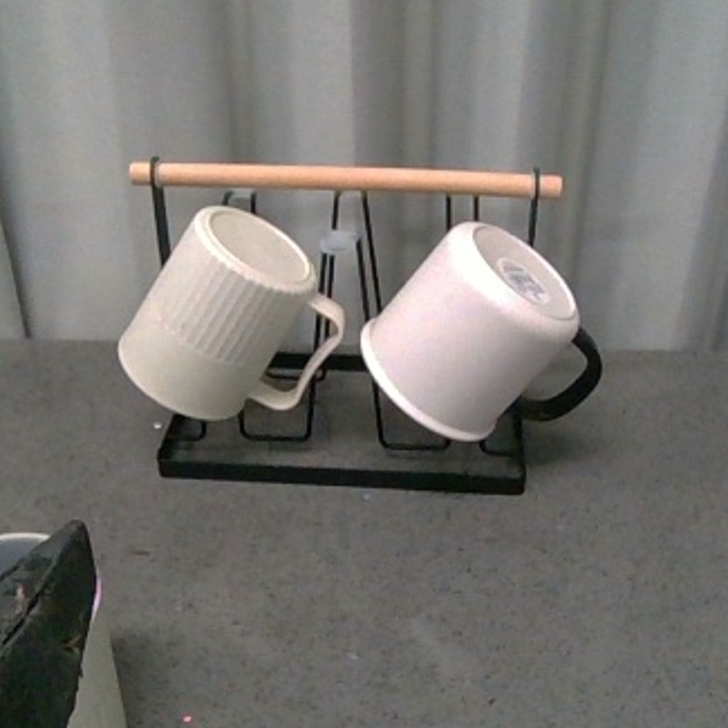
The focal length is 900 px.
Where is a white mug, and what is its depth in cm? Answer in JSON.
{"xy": [487, 312], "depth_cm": 44.7}
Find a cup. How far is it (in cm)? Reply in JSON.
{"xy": [222, 305], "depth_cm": 46.6}
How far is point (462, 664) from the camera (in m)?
0.430
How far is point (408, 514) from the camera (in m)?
0.524
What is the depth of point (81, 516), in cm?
52.1
